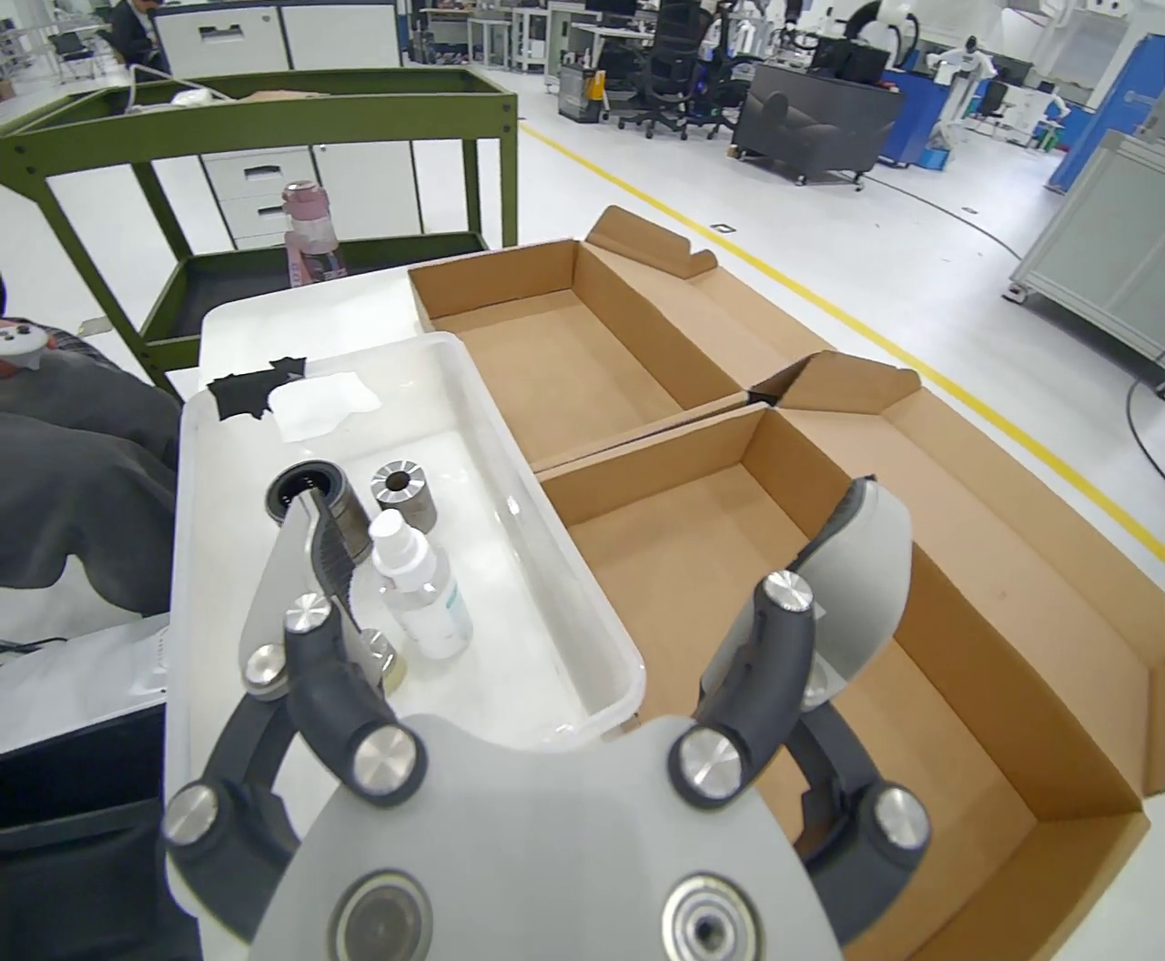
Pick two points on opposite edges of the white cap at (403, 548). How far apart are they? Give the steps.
Real span ≈ 2.7 cm
Edges: (380, 572), (419, 532)
Apparent span = √((419 - 380)² + (572 - 532)²) = 56 px
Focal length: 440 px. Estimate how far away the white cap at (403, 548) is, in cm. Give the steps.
Depth = focal length · real span / apparent span = 440 · 2.7 / 56 = 21.2 cm
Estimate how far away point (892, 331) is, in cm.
175.7
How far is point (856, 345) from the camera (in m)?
1.657
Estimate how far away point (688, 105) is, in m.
3.768
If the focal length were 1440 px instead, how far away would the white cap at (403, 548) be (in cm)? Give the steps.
Depth = focal length · real span / apparent span = 1440 · 2.7 / 56 = 69.4 cm
